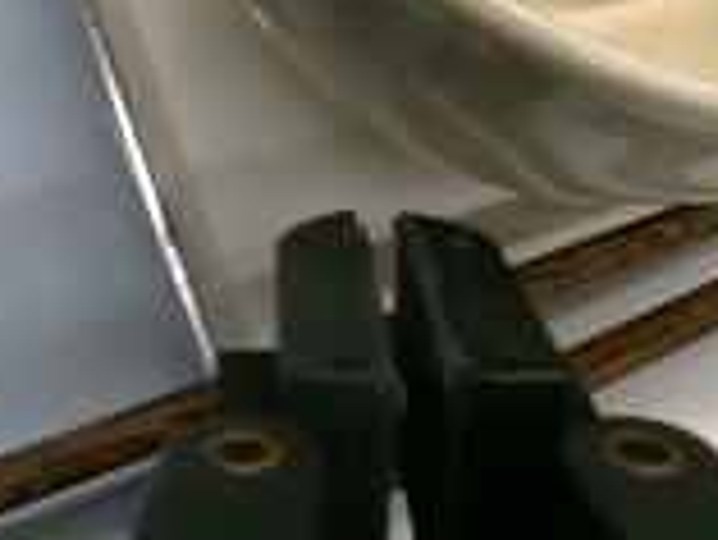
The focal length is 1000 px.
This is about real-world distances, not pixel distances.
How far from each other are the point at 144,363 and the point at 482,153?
0.059 meters

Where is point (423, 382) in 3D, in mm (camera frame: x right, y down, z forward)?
(5, 9, 83)

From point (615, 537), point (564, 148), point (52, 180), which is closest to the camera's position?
point (615, 537)

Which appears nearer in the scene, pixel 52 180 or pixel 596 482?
pixel 596 482

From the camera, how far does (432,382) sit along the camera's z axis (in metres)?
0.081

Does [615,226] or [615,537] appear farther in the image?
[615,226]

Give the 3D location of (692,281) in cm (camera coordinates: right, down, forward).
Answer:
(4.8, 0.2, 14.7)

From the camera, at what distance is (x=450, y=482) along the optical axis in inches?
3.04

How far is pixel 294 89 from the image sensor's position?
0.472 ft

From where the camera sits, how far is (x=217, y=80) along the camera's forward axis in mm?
141

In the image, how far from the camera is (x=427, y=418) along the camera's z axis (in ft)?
0.268

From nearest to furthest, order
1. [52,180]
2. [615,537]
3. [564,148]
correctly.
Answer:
[615,537]
[564,148]
[52,180]

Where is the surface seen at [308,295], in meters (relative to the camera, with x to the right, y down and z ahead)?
(-0.005, 0.002, 0.088)

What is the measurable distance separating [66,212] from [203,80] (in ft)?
0.089

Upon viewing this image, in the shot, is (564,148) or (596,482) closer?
(596,482)

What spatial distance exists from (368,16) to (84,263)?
0.063 metres

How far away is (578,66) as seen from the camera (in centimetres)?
7.7

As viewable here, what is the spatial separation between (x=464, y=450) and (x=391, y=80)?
3.8cm

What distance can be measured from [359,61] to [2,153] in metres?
0.061

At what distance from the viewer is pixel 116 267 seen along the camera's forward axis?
13.3 centimetres

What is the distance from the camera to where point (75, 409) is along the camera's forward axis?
0.127 metres

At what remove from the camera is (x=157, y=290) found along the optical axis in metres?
0.134

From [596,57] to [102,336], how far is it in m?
0.079
